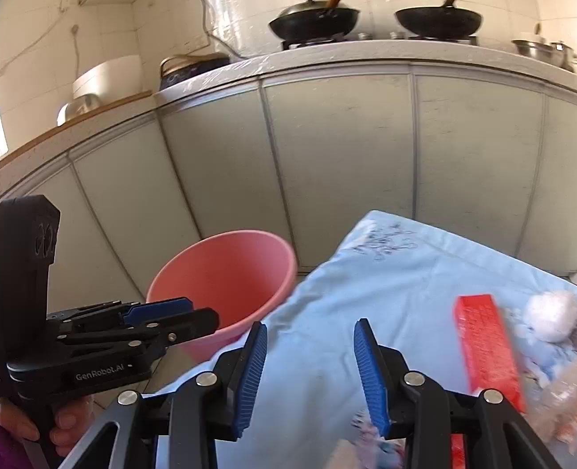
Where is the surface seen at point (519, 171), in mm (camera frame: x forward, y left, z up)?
(561, -654, 201)

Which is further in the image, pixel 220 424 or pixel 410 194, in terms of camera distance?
pixel 410 194

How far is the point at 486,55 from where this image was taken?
42.5 cm

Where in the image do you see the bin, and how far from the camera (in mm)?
(229, 275), 481 mm

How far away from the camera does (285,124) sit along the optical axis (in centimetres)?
71.9

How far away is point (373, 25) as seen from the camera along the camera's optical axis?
2.909 feet

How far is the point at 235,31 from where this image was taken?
41.65 inches

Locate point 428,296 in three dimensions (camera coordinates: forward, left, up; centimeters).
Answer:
(27.6, -15.9, -6.8)

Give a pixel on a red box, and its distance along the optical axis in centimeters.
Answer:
[486, 345], 18.3 centimeters

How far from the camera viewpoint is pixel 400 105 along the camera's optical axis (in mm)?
599

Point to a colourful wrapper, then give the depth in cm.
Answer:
(375, 453), 12.8 cm

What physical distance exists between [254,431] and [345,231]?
0.729 m

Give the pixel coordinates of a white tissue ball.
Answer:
(553, 315)

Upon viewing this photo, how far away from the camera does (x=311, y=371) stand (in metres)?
0.234

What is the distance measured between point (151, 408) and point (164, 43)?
66.27 inches

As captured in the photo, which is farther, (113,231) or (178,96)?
(178,96)

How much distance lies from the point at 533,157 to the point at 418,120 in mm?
373

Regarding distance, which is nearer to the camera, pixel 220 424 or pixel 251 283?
pixel 220 424

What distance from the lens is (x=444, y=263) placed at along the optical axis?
0.304 m

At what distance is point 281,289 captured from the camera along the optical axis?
1.027 ft
